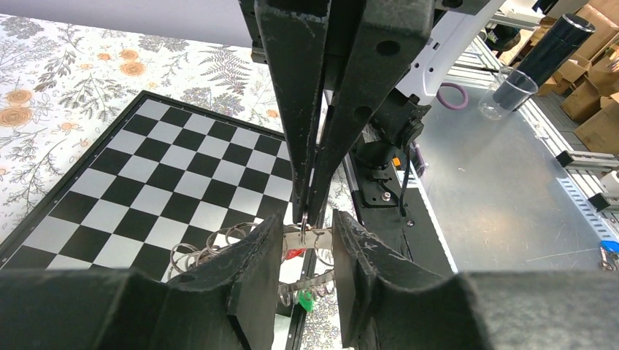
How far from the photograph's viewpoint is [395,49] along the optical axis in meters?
0.093

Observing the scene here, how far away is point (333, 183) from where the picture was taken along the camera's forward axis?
1.610ft

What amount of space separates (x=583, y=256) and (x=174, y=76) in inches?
30.13

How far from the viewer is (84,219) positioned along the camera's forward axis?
13.54 inches

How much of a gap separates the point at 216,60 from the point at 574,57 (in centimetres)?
358.8

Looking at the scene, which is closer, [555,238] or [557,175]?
[555,238]

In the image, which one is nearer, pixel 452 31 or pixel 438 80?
pixel 452 31

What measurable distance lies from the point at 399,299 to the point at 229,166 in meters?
0.411

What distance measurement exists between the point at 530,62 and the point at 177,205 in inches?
30.05

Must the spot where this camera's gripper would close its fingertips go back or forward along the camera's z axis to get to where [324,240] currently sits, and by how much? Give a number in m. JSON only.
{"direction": "forward", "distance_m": 0.029}

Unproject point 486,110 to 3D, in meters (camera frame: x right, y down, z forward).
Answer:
(0.408, -0.158, 0.725)

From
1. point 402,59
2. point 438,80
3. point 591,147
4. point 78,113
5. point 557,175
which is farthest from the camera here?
point 591,147

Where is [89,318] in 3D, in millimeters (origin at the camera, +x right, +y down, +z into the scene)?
(-22, 14, 30)

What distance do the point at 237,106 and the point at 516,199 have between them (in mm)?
530

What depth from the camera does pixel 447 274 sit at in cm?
43.5

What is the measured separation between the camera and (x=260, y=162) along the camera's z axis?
17.84 inches

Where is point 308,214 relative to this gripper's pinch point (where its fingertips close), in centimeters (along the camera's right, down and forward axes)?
(0.1, 0.1, 1.8)

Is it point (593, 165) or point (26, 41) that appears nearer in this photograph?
point (26, 41)

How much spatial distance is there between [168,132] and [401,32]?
42.6 cm

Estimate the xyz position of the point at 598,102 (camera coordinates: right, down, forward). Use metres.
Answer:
(2.341, -0.618, 2.526)

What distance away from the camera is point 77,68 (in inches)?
19.86

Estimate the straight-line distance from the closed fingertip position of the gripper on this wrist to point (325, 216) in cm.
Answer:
30.2

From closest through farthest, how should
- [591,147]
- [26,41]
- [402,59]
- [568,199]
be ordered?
[402,59]
[26,41]
[568,199]
[591,147]

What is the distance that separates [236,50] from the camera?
2.091ft

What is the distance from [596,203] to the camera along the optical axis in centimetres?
61.0

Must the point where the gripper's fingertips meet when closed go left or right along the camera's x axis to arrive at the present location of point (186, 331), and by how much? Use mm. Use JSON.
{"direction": "left", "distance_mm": 18}

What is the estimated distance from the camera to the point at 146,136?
43.2 centimetres
